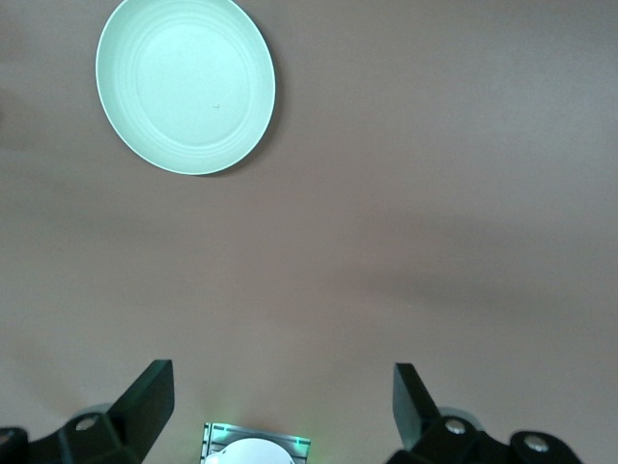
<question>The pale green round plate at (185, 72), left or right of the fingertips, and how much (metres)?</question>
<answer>Approximately 0.149 meters left.</answer>
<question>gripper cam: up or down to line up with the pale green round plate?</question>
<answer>Nudge it up.</answer>
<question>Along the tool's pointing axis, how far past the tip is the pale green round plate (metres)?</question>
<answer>It's 0.348 meters.</answer>
